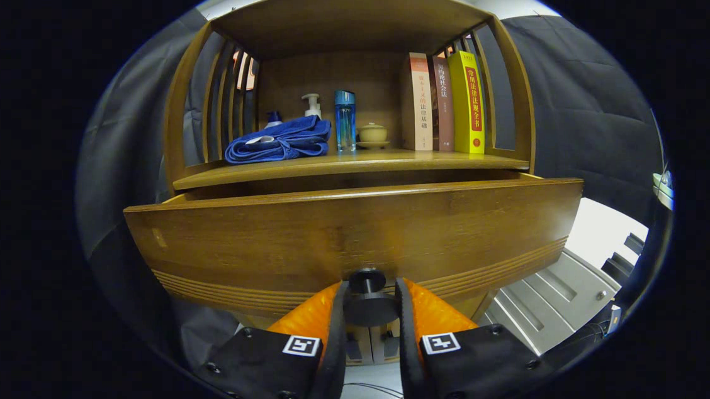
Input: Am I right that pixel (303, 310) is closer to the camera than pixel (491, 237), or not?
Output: yes
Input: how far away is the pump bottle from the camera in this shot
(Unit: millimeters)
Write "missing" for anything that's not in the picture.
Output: 496 mm
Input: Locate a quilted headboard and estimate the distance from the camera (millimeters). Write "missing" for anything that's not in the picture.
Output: missing
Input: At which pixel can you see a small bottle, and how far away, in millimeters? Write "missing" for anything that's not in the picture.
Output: (273, 118), 494 mm
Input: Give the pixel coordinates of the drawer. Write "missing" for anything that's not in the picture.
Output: (351, 232)
